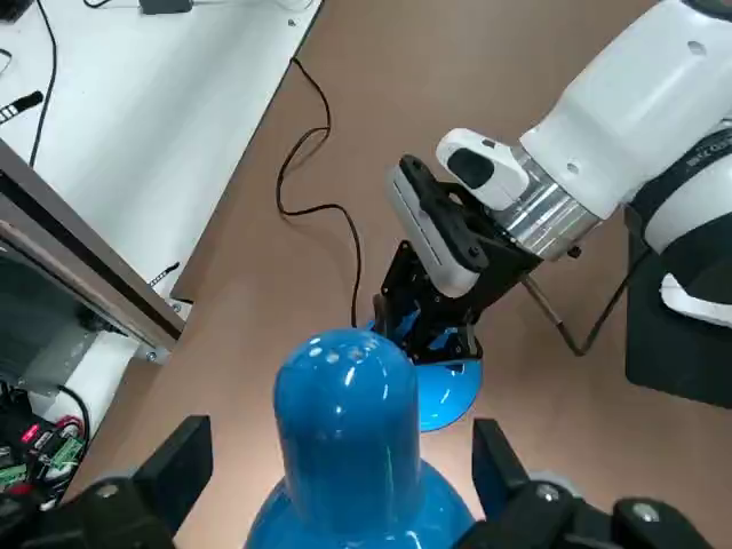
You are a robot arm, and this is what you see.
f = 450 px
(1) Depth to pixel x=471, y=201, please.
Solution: That's 13.1 inches.
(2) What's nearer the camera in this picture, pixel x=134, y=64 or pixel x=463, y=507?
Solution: Pixel x=463, y=507 is nearer the lens.
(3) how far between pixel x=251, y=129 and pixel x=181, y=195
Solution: Close to 5.7 inches.
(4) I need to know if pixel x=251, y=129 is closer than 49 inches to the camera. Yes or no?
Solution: yes
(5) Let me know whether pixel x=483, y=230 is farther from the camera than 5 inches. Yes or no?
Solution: yes
